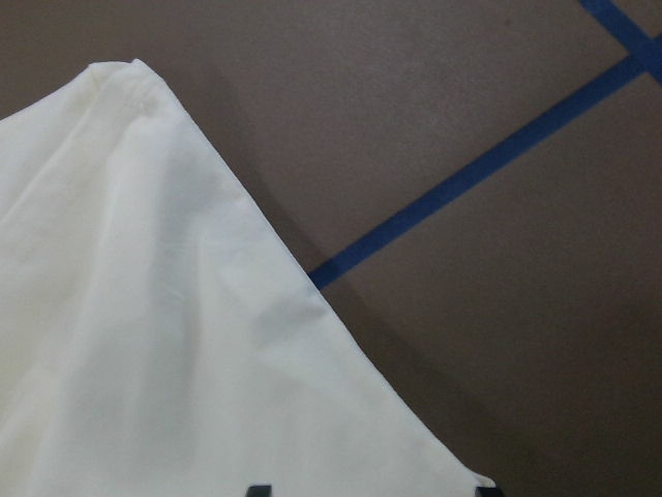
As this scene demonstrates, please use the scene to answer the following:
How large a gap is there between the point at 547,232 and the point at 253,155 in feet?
0.478

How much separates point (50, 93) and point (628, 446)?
1.170 feet

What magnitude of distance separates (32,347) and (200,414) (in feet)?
0.354

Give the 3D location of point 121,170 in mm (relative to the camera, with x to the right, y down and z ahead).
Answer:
(-112, -41, 254)

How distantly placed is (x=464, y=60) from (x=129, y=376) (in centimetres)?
21.7

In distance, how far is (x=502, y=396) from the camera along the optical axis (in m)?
0.195

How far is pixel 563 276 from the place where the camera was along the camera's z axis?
0.644 feet

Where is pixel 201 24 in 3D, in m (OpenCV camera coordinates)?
(-0.076, -0.128, 0.276)

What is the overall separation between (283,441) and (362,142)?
0.142m

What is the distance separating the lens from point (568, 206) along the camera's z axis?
7.90 inches

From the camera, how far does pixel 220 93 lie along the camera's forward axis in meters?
0.262

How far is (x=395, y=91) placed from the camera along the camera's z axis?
233mm

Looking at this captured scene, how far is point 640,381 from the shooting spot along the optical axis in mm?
182

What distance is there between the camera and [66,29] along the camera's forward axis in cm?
30.6

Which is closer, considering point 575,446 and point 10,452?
point 575,446

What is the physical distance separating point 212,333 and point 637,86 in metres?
0.216

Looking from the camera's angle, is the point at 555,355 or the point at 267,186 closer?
the point at 555,355

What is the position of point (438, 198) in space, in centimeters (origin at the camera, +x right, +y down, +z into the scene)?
(4.8, -2.2, 21.7)

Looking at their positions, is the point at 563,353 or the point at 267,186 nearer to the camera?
the point at 563,353

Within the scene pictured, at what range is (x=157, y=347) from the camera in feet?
0.741

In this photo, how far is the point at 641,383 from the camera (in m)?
0.182
